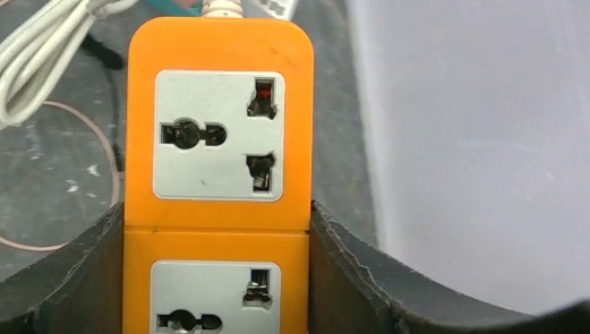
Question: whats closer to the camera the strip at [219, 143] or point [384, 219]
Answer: the strip at [219, 143]

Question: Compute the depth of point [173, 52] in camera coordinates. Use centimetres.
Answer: ~12.2 centimeters

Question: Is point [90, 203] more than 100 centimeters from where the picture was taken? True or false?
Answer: false

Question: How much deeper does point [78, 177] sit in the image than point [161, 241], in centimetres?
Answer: ~29.3 centimeters

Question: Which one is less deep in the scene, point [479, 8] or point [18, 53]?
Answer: point [18, 53]

